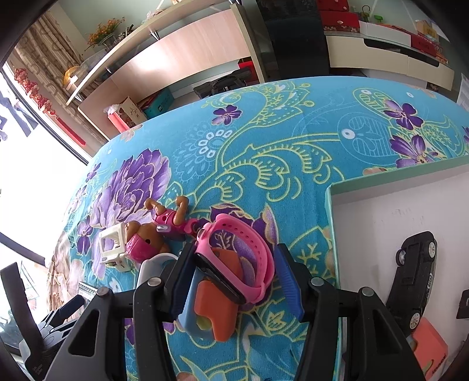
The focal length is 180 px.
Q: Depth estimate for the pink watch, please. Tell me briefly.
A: Roughly 10.3 centimeters.
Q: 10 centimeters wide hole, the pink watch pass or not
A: Yes
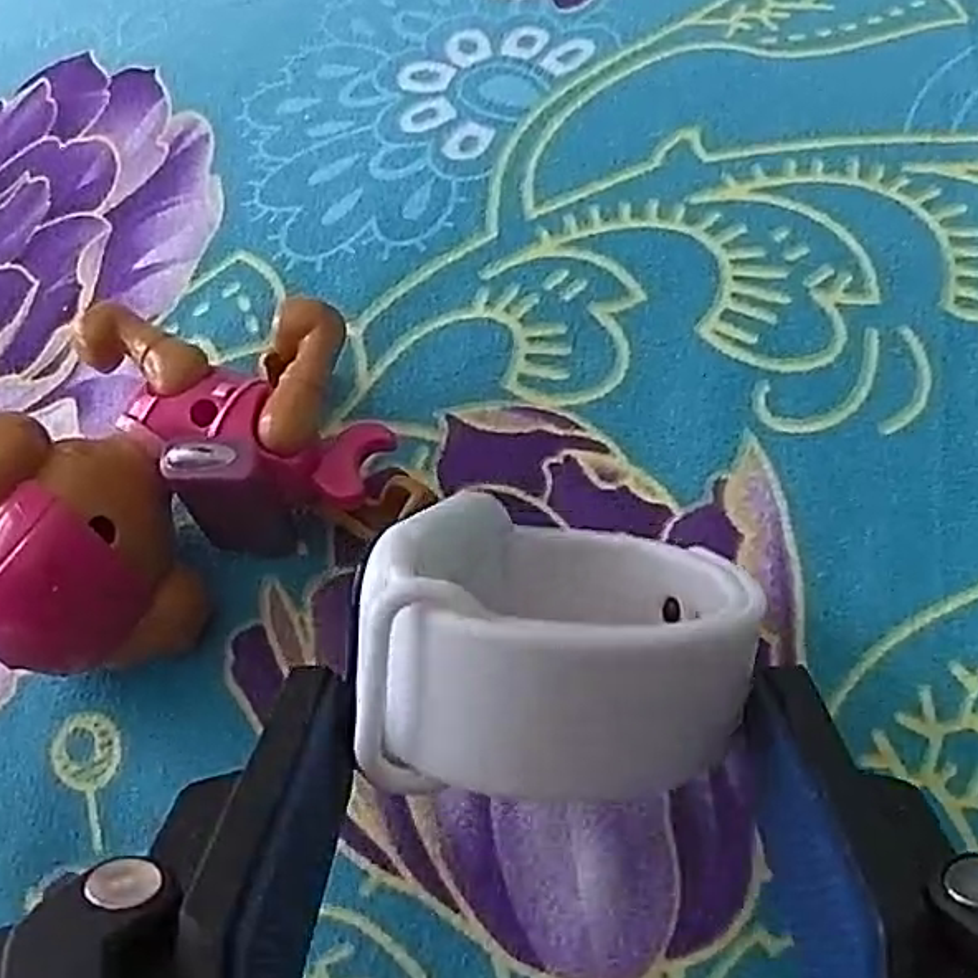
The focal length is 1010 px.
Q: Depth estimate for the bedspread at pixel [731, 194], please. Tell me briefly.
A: Roughly 19.4 centimeters.
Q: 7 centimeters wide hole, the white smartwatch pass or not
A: Yes
